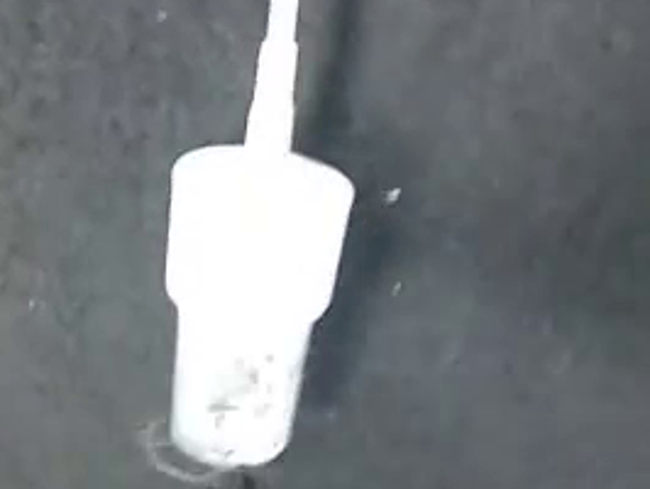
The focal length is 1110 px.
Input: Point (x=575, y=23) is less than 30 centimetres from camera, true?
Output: Yes.
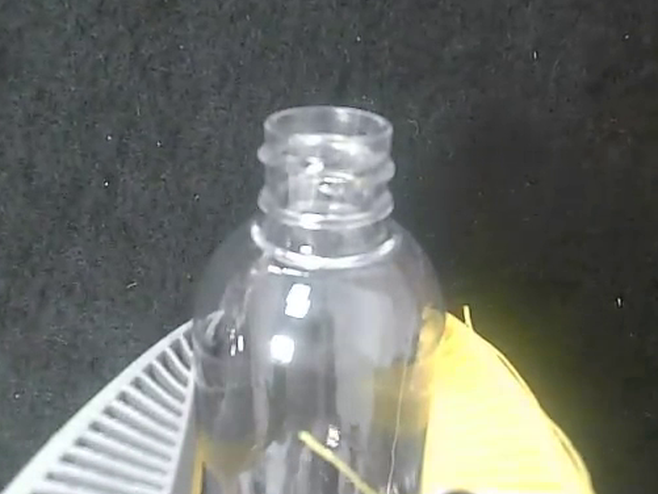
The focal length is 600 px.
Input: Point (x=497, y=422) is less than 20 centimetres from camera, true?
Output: Yes.
